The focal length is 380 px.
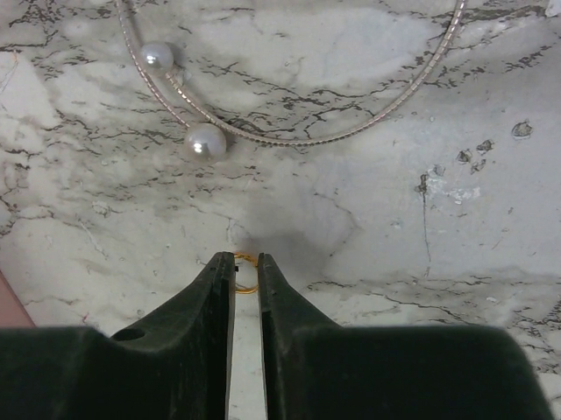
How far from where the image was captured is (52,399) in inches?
1.13

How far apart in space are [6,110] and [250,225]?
111 millimetres

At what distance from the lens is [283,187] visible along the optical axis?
0.149 m

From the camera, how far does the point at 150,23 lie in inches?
5.11

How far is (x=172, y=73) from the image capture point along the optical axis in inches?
5.35

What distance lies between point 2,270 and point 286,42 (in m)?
0.177

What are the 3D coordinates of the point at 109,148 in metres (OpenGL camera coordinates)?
(-0.070, 0.025, -0.150)

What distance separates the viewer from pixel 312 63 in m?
0.130

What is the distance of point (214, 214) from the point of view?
0.515ft

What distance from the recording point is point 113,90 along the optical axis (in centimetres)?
14.1

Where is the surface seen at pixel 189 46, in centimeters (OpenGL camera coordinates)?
(-3.2, 5.7, -13.2)

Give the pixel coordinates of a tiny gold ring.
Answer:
(244,274)

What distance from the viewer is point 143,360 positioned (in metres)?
0.043

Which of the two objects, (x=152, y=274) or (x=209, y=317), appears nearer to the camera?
(x=209, y=317)

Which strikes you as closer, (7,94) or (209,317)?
(209,317)

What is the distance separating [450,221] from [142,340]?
122 mm

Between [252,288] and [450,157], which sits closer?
[450,157]
